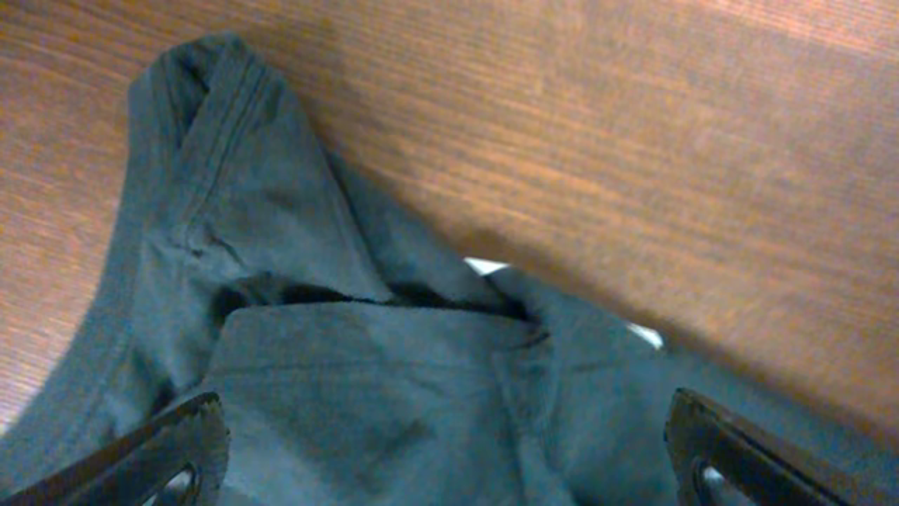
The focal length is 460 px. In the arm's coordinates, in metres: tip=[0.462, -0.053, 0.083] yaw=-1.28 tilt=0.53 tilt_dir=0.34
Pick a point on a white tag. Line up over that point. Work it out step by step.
White tag: at (483, 264)
Where the gripper would land: (453, 360)
Gap right in the image ≈ 0.012 m
Gap up in the image ≈ 0.035 m
Image right, in the arm's axes = (cos(yaw), sin(yaw)) = (cos(-1.28), sin(-1.28)) = (0.287, -0.958)
Image up, in the arm's axes = (-sin(yaw), cos(yaw)) = (0.958, 0.287)
Move = gap right · image right + gap up · image up = 0.012 · (0.287, -0.958) + 0.035 · (0.958, 0.287) = (0.037, -0.001) m
New position = tip + move = (0.462, -0.053) + (0.037, -0.001) = (0.499, -0.054) m
Length of the move = √(0.037² + (-0.001)²) = 0.037 m
Lined up before moving (within 0.02 m)? 0.037 ≥ 0.02, so no
